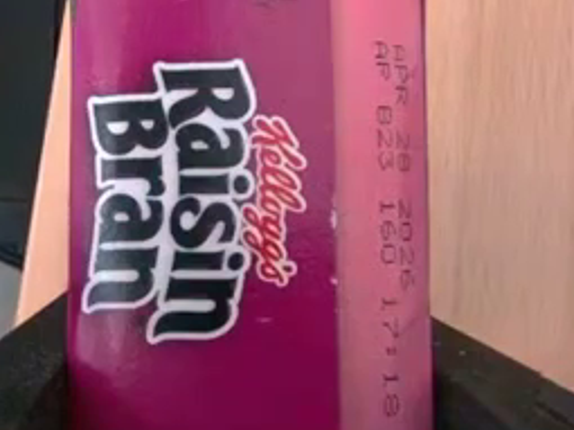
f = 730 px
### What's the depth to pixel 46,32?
24.4 inches

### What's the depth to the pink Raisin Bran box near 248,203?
3.1 inches

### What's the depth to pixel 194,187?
3.1 inches

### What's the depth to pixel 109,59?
3.1 inches

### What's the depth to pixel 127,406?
3.0 inches

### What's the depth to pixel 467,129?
8.4 inches

